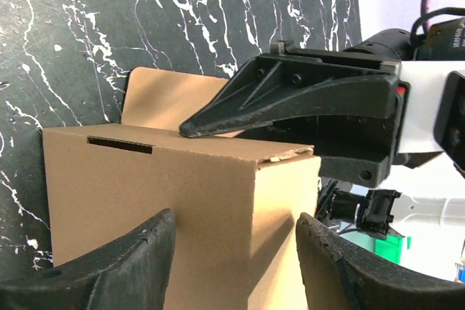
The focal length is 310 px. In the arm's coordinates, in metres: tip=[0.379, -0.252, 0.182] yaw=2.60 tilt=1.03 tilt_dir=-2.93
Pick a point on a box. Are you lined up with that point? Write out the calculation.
Box: at (236, 185)
Going straight down, the gripper lands at: (233, 211)
Error right in the picture ≈ -0.012 m
Error up in the picture ≈ 0.018 m
Picture right, in the arm's axes = (cos(yaw), sin(yaw)) = (cos(2.60), sin(2.60)) = (-0.857, 0.516)
Picture up, in the arm's axes = (-sin(yaw), cos(yaw)) = (-0.516, -0.857)
Move = error right * picture right + error up * picture up = -0.012 * (-0.857, 0.516) + 0.018 * (-0.516, -0.857) = (0.001, -0.022) m
Goal = tip + move = (0.379, -0.252) + (0.001, -0.022) = (0.380, -0.274) m
Length of the move = sqrt(0.001^2 + (-0.022)^2) = 0.022 m
Lined up (within 0.02 m)? 0.022 >= 0.02, so no
